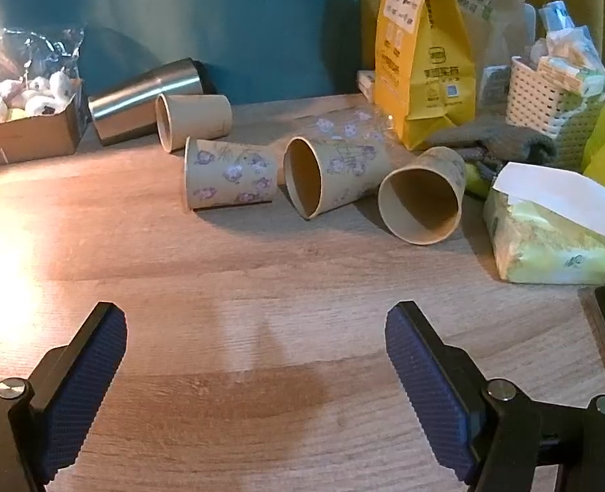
Relative to the spot at pixel (245, 385), how far back does the yellow pouch located at (420, 53) sit? Tell me briefly.
About 14.8 centimeters further away.
Range to the spot at pixel (62, 40)? Tell me briefly.
47.2 centimeters from the camera.
How far away from the viewer does the spot at pixel (335, 357) sit? Tell me briefly.
27.2 centimeters or so.
Based on this photo, what's the distance between the spot at pixel (245, 385) and the yellow pouch located at (420, 53)? Tell me briefly.
~37.5 centimeters
